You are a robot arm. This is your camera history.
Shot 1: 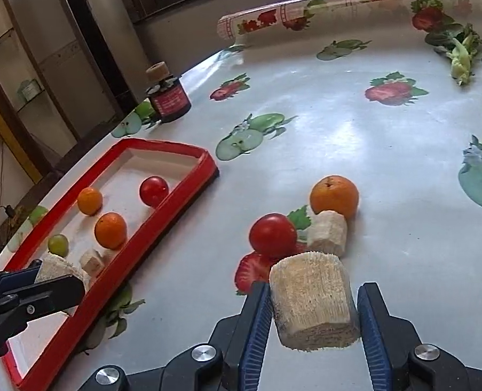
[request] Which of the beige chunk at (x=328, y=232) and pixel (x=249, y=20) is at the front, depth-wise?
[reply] the beige chunk at (x=328, y=232)
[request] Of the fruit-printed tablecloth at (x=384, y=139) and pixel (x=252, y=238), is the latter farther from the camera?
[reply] no
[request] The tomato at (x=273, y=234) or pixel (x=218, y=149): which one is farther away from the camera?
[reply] pixel (x=218, y=149)
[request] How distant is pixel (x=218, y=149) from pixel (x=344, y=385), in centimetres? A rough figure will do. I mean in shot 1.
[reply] 29 cm
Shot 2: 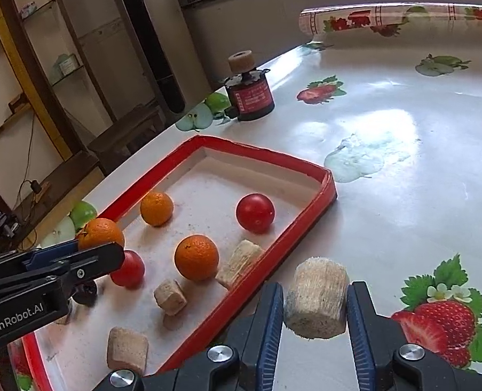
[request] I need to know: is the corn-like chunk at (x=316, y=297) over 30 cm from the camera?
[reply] no
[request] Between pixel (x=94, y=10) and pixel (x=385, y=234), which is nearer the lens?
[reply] pixel (x=385, y=234)
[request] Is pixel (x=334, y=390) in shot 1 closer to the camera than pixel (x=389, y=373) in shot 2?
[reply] no
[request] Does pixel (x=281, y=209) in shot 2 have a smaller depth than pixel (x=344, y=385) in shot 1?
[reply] no
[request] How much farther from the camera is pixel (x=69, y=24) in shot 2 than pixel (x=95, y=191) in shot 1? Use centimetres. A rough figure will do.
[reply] 119 cm
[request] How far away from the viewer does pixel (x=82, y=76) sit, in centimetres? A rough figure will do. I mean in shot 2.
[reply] 184 cm
